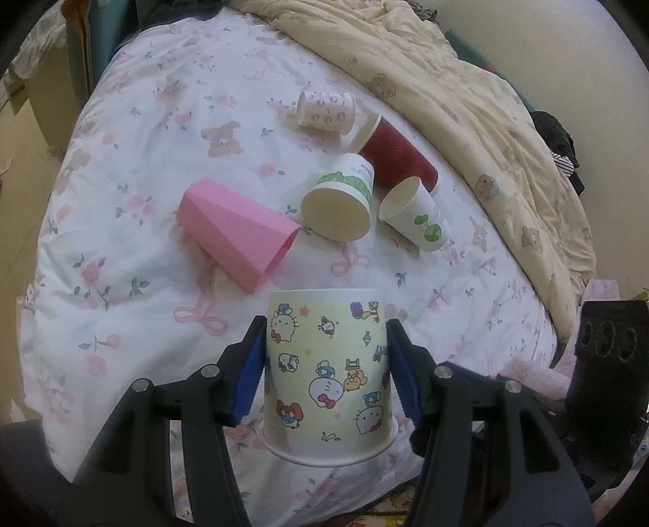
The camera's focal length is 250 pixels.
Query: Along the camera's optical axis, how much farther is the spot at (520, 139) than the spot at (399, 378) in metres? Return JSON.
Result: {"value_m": 0.421}
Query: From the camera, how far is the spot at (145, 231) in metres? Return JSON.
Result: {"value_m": 0.190}
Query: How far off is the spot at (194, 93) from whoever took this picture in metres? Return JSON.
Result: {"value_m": 0.265}
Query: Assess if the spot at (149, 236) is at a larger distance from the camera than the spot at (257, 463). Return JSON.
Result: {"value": true}
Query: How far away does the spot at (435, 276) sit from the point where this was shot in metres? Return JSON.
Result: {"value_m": 0.318}
